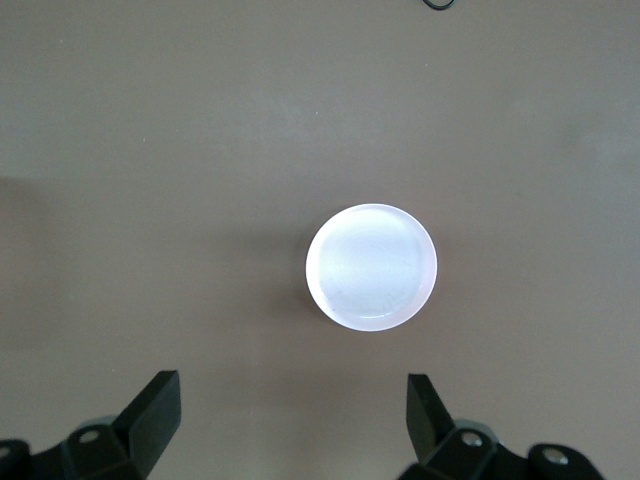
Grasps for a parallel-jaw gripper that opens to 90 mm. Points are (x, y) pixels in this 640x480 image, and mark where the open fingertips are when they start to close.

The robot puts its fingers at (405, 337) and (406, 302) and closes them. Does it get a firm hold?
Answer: No

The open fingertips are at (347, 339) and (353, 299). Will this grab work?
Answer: Yes

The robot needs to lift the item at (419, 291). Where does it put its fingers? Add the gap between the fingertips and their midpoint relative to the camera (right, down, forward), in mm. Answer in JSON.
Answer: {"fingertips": [[400, 292], [409, 324]], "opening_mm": 51, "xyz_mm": [122, 99, 571]}

